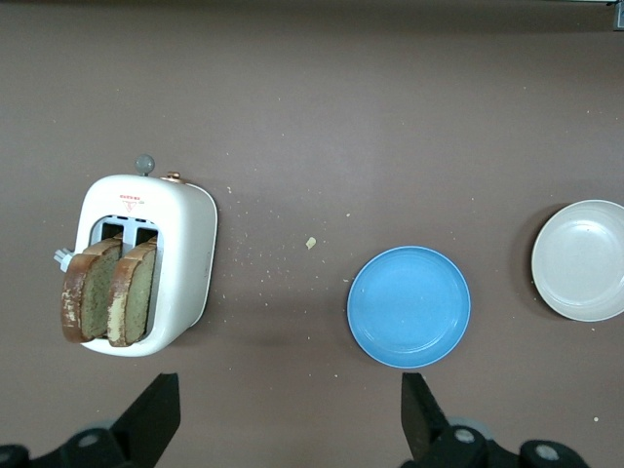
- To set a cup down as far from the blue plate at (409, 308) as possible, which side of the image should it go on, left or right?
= left
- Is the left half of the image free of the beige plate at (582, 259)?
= yes
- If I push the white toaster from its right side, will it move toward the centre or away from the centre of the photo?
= away from the centre
